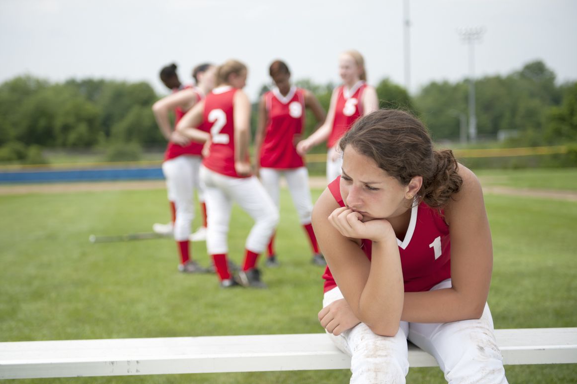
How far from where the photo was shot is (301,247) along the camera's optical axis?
24.4 feet

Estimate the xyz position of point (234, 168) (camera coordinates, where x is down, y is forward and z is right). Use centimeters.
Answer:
(-22, 504, -50)

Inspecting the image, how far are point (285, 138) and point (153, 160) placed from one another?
31.7m

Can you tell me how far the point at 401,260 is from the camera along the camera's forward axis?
6.65 ft

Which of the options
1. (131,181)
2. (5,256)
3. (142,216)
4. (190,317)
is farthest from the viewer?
(131,181)

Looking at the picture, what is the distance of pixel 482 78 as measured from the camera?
6722 centimetres

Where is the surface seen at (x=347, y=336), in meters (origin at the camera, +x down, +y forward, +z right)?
(0.53, 2.02, 0.22)

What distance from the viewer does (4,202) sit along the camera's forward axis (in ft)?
51.5

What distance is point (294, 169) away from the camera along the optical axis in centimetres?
619

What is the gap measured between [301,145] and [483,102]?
208 ft

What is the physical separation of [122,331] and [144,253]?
3322mm

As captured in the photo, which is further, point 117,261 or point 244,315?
point 117,261

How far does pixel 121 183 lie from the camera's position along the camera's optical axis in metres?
24.2

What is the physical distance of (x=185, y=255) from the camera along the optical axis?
19.7 feet

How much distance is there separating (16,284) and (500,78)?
224 ft

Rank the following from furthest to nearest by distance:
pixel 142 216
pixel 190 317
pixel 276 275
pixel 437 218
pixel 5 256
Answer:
1. pixel 142 216
2. pixel 5 256
3. pixel 276 275
4. pixel 190 317
5. pixel 437 218

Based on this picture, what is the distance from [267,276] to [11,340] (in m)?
2.61

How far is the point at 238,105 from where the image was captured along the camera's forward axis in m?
4.94

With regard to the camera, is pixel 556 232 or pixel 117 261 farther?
pixel 556 232

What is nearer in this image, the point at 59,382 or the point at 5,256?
the point at 59,382

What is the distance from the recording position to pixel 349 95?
5978 mm

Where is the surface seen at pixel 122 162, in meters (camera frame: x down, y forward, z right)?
(-1.89, 34.55, -10.53)

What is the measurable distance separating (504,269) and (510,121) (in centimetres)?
6161
